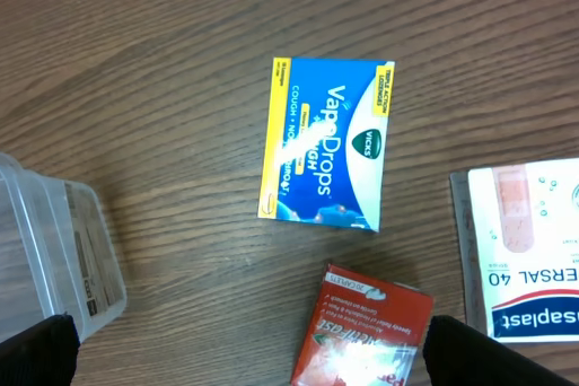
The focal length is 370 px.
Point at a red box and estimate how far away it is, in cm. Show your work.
Location: (362, 332)
Endpoints: (310, 324), (413, 358)
Size in the image = √((413 − 310)² + (358 − 324)²) = 108 px
True size ≈ 6.7 cm
Depth = focal length × true size / size in the image = 370 × 6.7 / 108 = 23.0 cm
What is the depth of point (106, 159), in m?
0.30
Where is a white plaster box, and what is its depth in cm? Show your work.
Location: (542, 248)
Endpoints: (530, 162), (537, 342)
Size in the image = √((537 − 530)² + (342 − 162)²) = 180 px
True size ≈ 10.6 cm
Depth = focal length × true size / size in the image = 370 × 10.6 / 180 = 21.8 cm
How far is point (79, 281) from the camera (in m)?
0.22
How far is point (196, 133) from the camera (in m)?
0.29
